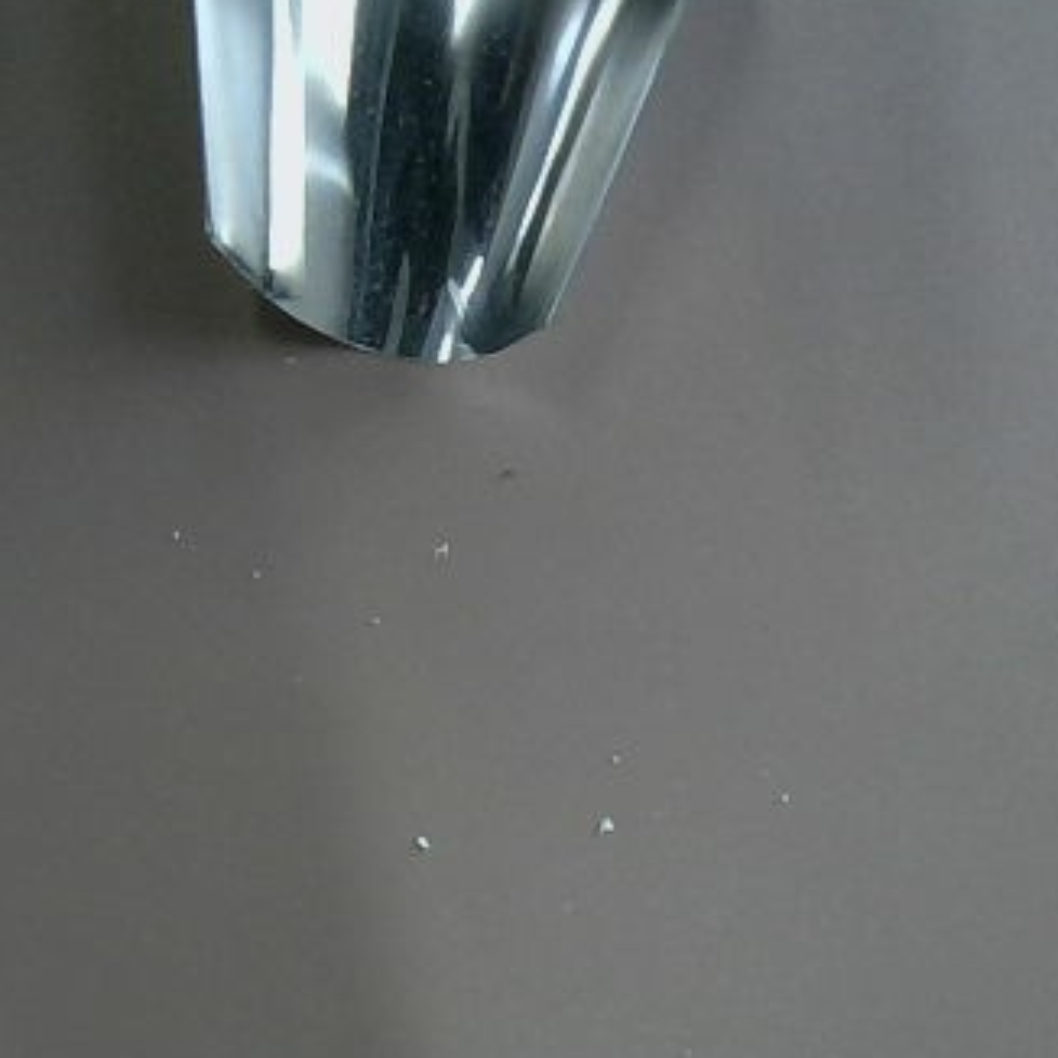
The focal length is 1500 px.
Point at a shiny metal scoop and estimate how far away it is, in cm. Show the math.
Position in the image: (426, 47)
Edge pixels: (206, 120), (634, 120)
Size in the image = 634 - 206 = 428 px
Actual size: about 8.0 cm
Distance = focal length * actual size / size in the image = 1500 * 8.0 / 428 = 28.0 cm
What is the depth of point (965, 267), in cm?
30.6
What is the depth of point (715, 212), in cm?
30.6
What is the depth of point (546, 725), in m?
0.318
